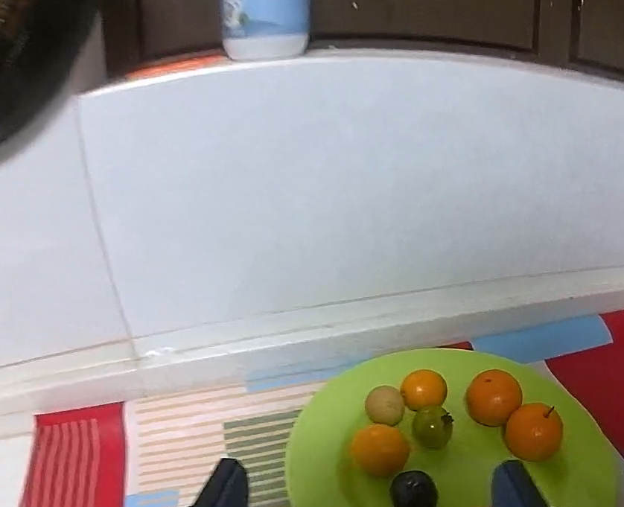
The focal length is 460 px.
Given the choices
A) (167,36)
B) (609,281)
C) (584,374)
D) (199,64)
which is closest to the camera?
(199,64)

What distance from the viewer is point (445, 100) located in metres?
0.301

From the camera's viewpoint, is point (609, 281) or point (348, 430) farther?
point (609, 281)

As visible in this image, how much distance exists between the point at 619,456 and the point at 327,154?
0.984ft

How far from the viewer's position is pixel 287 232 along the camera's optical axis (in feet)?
1.059

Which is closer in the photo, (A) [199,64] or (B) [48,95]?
(B) [48,95]

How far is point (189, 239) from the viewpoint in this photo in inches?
12.20

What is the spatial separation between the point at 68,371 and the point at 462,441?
1.006 feet

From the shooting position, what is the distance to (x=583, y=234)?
372 millimetres

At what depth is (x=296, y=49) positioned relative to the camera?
11.43 inches

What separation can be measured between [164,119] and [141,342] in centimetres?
16.8

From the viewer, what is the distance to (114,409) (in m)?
0.320

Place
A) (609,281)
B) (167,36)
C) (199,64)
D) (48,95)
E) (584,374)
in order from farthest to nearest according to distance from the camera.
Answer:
1. (609,281)
2. (584,374)
3. (167,36)
4. (199,64)
5. (48,95)

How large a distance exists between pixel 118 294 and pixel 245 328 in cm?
10.2

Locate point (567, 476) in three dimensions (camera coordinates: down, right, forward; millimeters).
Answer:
(138, 164, 233)

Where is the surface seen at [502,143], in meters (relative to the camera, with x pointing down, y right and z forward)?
(-0.089, 0.141, 0.321)

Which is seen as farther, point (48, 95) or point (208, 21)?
point (208, 21)

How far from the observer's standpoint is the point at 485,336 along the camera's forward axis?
14.61 inches

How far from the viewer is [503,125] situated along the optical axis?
0.316 meters

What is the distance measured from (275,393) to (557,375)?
237mm

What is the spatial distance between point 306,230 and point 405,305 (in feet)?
0.348

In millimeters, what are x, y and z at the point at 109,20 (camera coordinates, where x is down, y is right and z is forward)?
(-184, -156, 293)

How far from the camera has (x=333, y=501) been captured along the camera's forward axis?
9.32 inches
